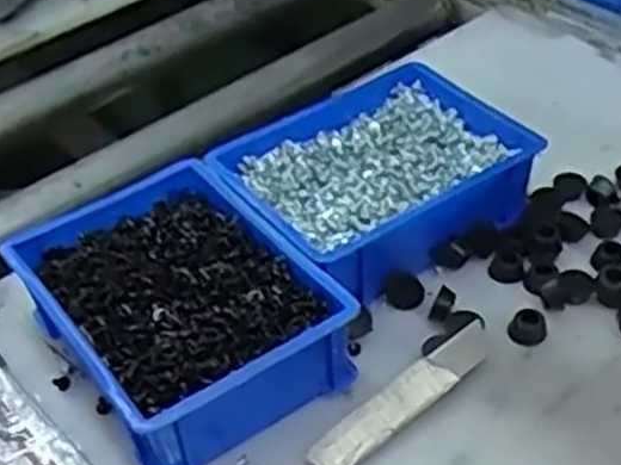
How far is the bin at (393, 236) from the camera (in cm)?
62.5
